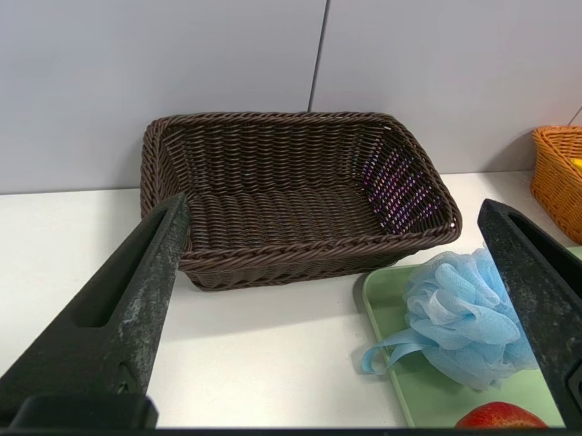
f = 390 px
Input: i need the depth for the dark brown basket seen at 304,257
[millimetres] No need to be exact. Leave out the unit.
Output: 324
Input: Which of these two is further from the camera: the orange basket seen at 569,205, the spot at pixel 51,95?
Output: orange basket seen at 569,205
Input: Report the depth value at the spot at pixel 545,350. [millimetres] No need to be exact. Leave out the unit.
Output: 88
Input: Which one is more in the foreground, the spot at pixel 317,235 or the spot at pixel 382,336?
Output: spot at pixel 382,336
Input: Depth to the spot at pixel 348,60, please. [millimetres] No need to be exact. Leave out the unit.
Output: 419
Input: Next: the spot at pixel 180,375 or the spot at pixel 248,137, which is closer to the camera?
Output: spot at pixel 180,375
